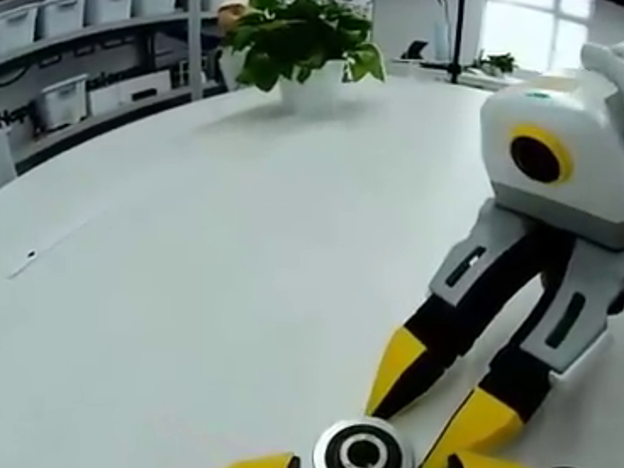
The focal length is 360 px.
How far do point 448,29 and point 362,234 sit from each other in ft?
6.67

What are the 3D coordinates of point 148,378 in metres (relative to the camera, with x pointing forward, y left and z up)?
(0.184, 0.101, -0.079)

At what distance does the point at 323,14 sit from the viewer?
680 millimetres

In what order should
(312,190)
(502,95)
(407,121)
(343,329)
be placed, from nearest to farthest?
(502,95), (343,329), (312,190), (407,121)

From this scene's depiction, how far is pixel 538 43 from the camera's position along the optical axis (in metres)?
3.79

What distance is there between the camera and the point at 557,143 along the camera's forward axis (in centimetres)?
10.5

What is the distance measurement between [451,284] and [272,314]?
117 millimetres

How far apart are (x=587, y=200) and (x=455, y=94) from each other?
1303 mm

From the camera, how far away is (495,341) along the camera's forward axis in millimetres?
191

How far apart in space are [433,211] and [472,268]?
19.7 cm

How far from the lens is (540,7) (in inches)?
140.41

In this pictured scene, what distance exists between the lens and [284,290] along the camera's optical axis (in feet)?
0.81

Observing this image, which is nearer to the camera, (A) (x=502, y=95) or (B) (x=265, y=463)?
(B) (x=265, y=463)

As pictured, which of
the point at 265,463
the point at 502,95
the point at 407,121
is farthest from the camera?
the point at 407,121

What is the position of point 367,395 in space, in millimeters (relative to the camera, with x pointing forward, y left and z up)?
(168, -26, -82)

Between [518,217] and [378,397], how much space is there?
11.1cm

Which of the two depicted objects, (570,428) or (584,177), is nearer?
(584,177)

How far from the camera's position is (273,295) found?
243 millimetres

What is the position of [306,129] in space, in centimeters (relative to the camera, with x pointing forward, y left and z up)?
(65.2, 1.7, 19.4)

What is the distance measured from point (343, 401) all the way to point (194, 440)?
80 mm

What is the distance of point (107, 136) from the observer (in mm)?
868

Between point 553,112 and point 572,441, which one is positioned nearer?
point 553,112

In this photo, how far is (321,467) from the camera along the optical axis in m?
0.12
